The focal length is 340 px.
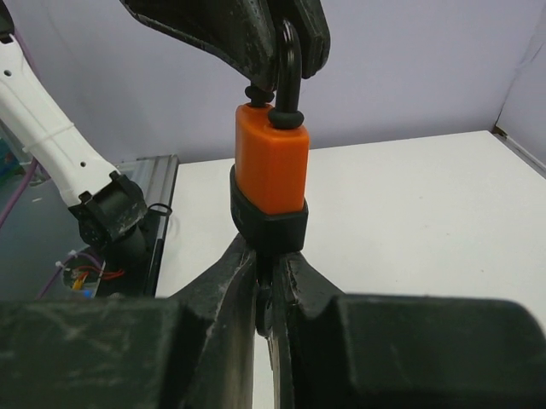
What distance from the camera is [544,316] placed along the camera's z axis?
16.47 inches

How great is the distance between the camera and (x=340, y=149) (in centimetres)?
73.2

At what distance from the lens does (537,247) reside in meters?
0.499

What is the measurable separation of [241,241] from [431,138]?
73.3cm

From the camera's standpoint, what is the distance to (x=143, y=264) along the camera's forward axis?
51.3cm

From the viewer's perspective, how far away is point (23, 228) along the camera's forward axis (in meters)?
0.603

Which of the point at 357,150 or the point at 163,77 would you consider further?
the point at 357,150

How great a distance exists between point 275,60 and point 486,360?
0.092 meters

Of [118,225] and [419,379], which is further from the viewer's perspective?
[118,225]

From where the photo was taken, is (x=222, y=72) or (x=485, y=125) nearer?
(x=222, y=72)

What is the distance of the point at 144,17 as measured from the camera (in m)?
0.129

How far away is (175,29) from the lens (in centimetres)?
12.5

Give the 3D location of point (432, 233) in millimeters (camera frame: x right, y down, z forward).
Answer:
(258, 51, 533)

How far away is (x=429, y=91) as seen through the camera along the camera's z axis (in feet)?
2.351

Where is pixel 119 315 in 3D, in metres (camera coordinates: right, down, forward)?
(-0.014, 0.011, 0.032)

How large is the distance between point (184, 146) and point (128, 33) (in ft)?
0.809

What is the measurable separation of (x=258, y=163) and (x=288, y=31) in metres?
0.040

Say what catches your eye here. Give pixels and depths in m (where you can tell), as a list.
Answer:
- key (270, 294)
- shackle (290, 72): 0.099 m
